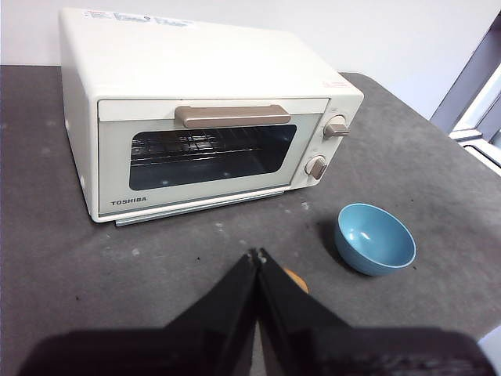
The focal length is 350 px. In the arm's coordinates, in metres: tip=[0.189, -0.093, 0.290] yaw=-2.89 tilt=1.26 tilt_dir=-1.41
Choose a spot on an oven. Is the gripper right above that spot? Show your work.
Oven: at (203, 110)
Where the gripper would land: below the picture
Error right in the picture ≈ -0.036 m
Error up in the picture ≈ 0.270 m
Picture right, in the arm's axes = (cos(yaw), sin(yaw)) = (cos(-2.89), sin(-2.89)) = (-0.969, -0.249)
Picture up, in the arm's axes = (-sin(yaw), cos(yaw)) = (0.249, -0.969)
Move = error right × picture right + error up × picture up = -0.036 × (-0.969, -0.249) + 0.270 × (0.249, -0.969) = (0.102, -0.253) m
Goal = tip + move = (0.189, -0.093) + (0.102, -0.253) = (0.291, -0.346) m
Distance to move = √(0.102² + (-0.253)²) = 0.273 m
Lined up (within 0.02 m)? 0.273 ≥ 0.02, so no
